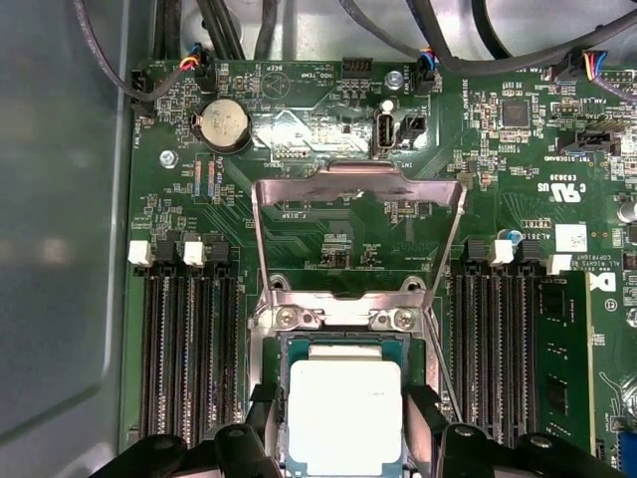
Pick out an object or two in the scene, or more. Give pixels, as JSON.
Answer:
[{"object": "cpu cover", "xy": [358, 172]}]

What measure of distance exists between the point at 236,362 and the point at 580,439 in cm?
12.5

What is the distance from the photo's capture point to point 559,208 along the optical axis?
0.537ft

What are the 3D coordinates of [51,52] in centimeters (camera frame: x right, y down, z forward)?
(-8.2, -5.9, 11.9)

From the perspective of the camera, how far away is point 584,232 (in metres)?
0.16

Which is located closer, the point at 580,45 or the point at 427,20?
the point at 427,20

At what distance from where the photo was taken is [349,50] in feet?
0.60

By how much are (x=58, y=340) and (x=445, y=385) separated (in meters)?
0.14

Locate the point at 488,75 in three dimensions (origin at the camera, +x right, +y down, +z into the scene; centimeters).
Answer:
(7.3, -7.3, 16.8)

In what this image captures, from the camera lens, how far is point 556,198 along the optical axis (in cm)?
16.4

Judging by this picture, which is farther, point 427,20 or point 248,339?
point 248,339

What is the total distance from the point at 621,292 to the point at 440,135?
3.90 inches

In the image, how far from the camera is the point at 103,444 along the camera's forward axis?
0.490 feet

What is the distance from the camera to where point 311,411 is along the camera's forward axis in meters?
0.15

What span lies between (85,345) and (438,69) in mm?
177

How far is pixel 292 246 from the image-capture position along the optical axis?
0.16 m

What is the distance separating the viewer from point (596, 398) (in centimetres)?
15.8
